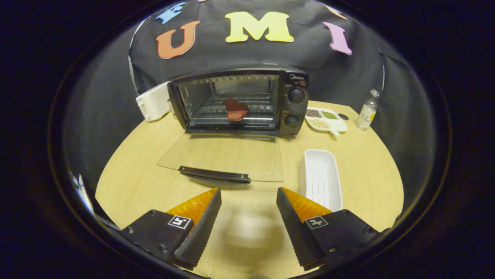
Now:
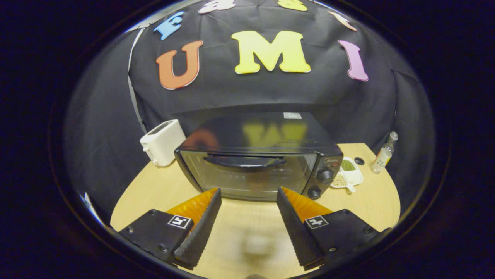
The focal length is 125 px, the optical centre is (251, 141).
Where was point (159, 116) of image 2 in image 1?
[154, 82]
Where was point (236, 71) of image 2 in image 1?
[227, 40]
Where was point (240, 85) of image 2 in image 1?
[230, 51]
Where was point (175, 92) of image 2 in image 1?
[171, 60]
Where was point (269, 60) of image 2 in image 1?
[256, 32]
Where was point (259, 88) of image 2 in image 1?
[246, 52]
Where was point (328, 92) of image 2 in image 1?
[311, 58]
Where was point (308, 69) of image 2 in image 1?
[292, 40]
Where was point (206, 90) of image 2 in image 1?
[199, 56]
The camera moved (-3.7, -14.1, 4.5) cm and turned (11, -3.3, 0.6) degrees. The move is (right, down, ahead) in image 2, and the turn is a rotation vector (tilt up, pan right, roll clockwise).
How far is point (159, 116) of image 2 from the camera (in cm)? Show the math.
In image 1: (154, 82)
Lens distortion: too large to triangulate
Depth ≈ 63.0 cm
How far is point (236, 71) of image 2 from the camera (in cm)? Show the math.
In image 1: (227, 40)
Lens distortion: too large to triangulate
Depth ≈ 50.3 cm
